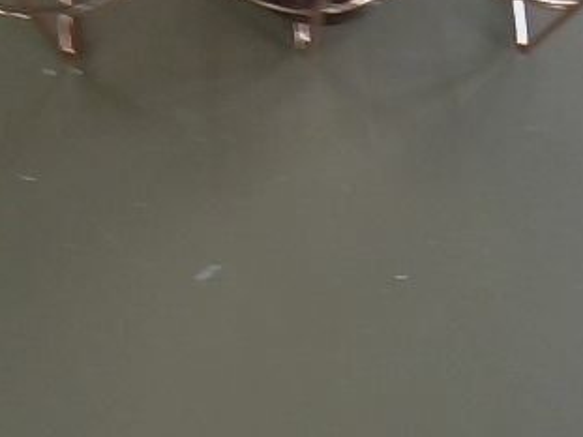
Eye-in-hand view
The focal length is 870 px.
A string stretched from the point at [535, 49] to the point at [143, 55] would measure 0.156m.
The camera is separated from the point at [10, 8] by 0.335m.
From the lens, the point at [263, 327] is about 0.335m away.
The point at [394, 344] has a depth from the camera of 0.338m.
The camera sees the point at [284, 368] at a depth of 0.334m.
